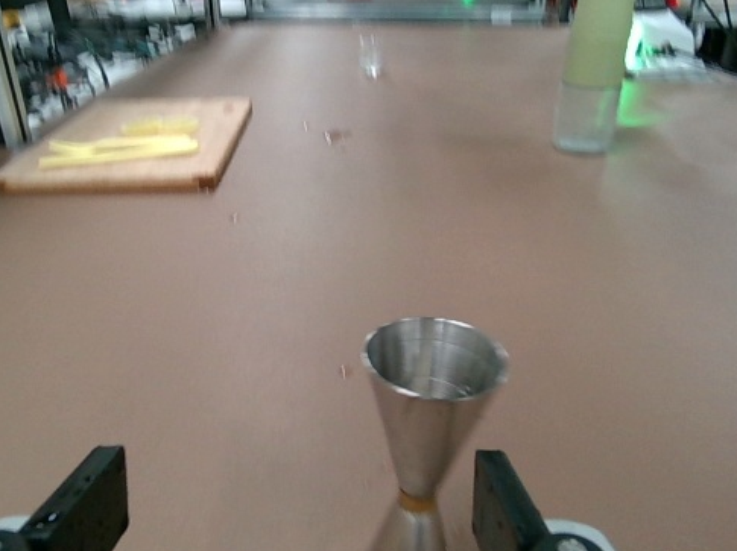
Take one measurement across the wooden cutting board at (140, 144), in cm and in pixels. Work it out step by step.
Real size ≈ 24.9 cm
Edges: (30, 146), (237, 143)
Size in the image = √((237 − 30)² + (146 − 143)²) = 207 px
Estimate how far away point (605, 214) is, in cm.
57.0
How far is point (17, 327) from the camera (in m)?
0.410
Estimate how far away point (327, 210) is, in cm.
58.5
